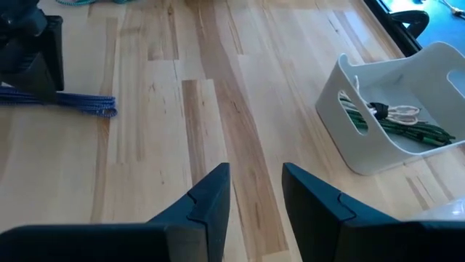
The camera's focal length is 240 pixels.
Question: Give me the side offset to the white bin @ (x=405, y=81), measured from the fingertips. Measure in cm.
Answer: Just about 25.9 cm to the right.

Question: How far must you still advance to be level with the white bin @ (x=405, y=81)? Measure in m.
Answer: About 0.282 m.

